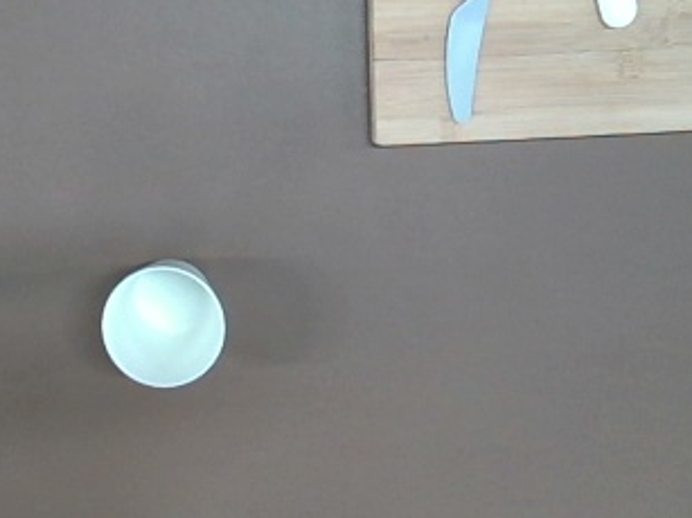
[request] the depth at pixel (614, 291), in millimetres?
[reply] 645 mm from the camera.
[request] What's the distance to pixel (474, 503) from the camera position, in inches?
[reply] I'd say 26.1 in.
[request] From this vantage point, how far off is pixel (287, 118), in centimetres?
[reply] Pixel (287, 118) sits about 59.4 cm away.
